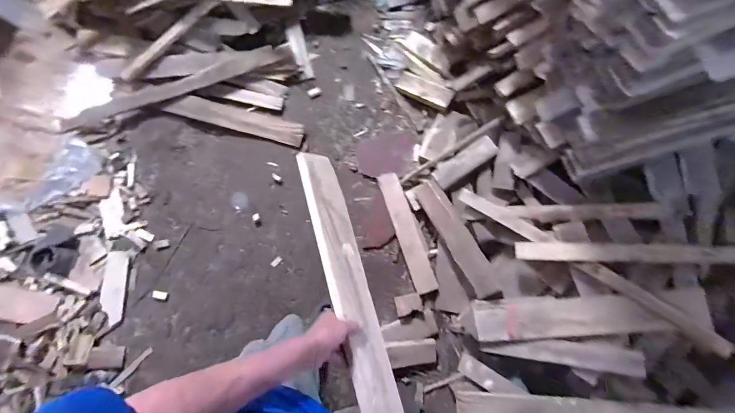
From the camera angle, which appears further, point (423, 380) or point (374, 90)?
point (374, 90)

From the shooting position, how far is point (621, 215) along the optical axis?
44.40 inches

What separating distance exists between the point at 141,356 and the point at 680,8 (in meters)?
1.922

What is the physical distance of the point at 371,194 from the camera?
4.859 feet

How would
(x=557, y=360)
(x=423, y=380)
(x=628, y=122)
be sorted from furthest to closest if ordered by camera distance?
(x=423, y=380), (x=557, y=360), (x=628, y=122)

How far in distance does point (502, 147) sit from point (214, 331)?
140.5cm

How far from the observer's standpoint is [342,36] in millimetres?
1673

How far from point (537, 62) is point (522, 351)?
98.6 cm

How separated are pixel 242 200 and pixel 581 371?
4.777 ft

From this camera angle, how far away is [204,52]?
1504mm

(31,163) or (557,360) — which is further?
(31,163)

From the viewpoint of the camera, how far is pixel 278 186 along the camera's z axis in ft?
4.864

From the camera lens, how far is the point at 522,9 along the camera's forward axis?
3.598 ft

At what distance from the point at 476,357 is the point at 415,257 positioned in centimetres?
43.4

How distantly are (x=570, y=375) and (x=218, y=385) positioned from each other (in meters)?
1.173

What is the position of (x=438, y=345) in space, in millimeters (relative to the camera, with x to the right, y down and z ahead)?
(291, 568, 1353)

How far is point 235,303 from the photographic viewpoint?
1383 millimetres

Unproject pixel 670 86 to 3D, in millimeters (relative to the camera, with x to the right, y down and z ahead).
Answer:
(703, -278, 768)

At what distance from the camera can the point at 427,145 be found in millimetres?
1496

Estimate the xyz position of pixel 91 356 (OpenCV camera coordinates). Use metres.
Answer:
(-1.094, 0.593, 1.306)

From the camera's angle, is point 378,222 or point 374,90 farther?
point 374,90

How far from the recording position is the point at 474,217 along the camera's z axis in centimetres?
129.3

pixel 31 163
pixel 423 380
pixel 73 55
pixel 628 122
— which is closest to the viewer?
pixel 628 122
